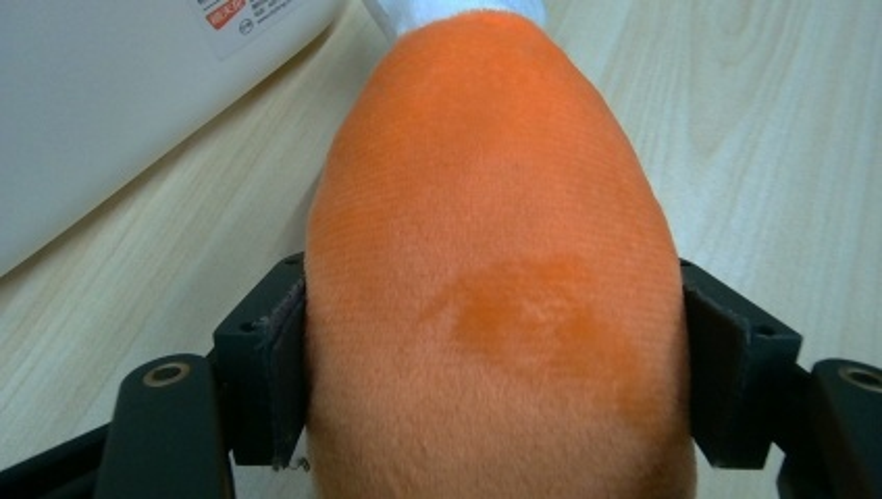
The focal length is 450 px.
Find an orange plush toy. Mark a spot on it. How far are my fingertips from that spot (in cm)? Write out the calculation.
Where the fingertips would meet: pixel (479, 279), depth ≈ 11.4 cm
Orange plush toy: pixel (489, 271), depth ≈ 5.9 cm
Ahead = object depth − fingertip depth = 5.9 − 11.4 = -5.5 cm
Right of the fingertips ≈ -0.3 cm
Down from the fingertips ≈ -0.5 cm
Total distance = √(ahead² + right² + down²) = √((-5.5)² + (-0.3)² + (-0.5)²) = 5.5 cm
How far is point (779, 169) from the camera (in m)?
0.14
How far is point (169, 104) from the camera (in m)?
0.11
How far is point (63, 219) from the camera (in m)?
0.11
